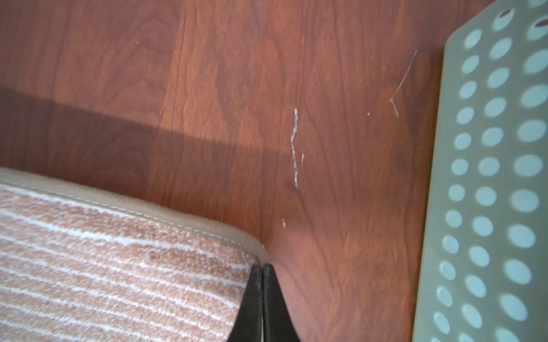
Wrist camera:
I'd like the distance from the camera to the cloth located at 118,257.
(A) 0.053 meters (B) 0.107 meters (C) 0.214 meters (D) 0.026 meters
(B)

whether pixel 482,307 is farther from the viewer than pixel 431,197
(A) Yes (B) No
(B)

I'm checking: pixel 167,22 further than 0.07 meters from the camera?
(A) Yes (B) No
(A)

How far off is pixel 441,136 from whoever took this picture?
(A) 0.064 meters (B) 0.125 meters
(B)

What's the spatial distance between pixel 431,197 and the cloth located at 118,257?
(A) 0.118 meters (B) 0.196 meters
(B)

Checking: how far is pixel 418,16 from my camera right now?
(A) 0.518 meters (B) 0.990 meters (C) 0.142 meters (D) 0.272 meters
(C)

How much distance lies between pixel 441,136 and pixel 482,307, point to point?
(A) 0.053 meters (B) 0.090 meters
(B)

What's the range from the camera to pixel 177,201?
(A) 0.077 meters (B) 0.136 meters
(B)

